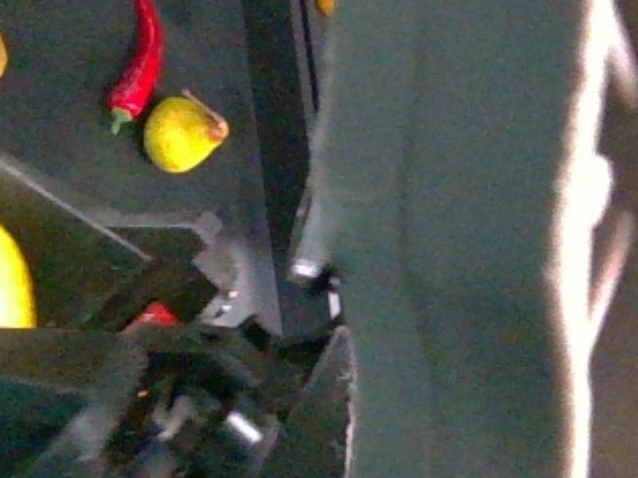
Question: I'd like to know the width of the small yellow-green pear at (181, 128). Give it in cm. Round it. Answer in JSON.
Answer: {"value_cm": 7}

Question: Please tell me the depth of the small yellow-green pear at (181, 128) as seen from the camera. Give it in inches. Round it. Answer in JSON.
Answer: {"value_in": 29}

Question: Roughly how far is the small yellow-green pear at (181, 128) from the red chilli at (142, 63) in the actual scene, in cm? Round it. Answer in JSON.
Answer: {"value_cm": 7}

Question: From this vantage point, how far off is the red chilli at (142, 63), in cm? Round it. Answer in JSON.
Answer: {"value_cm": 74}

